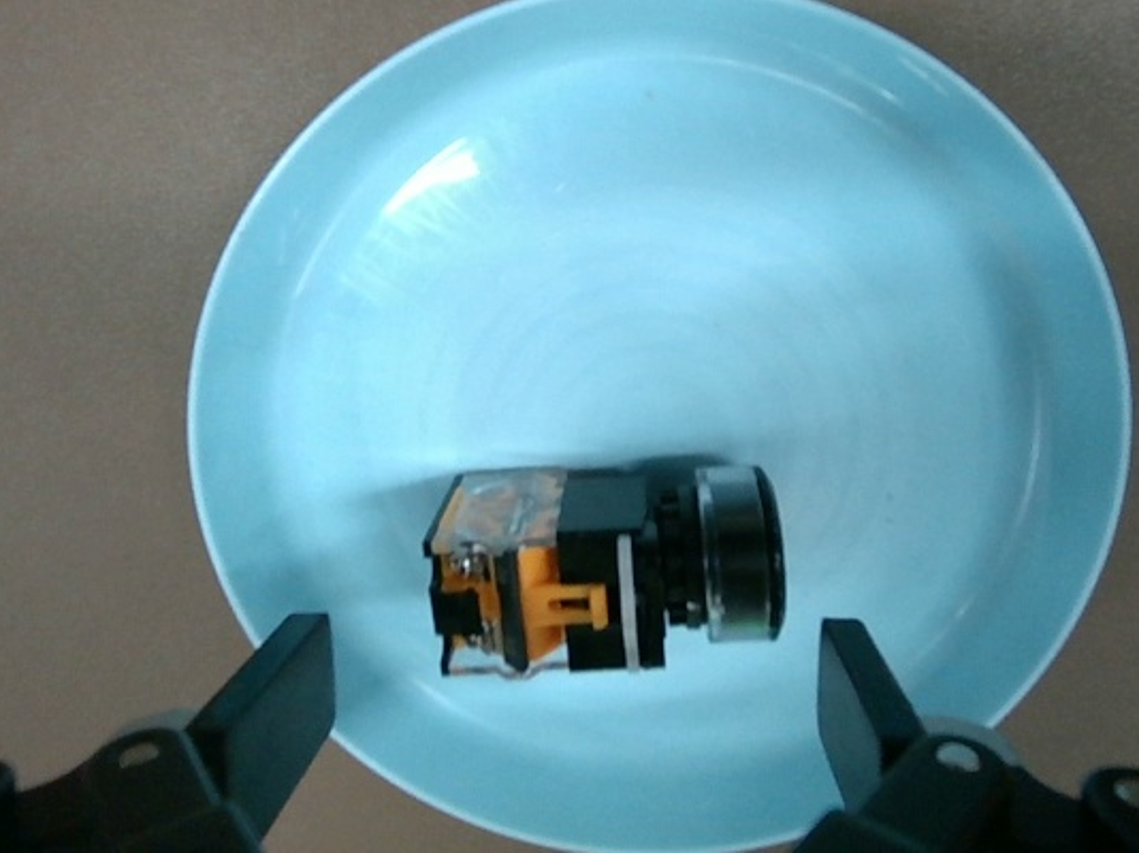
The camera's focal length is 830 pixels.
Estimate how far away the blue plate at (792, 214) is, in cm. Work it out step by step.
True size ~ 18.4 cm
Edges: (254, 642), (1059, 182)
Size in the image = sqrt((1059 - 254)**2 + (642 - 182)**2) = 927 px
Depth = focal length * true size / size in the image = 830 * 18.4 / 927 = 16.5 cm
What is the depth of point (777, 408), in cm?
17.6
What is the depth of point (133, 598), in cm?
19.5
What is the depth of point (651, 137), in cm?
16.0
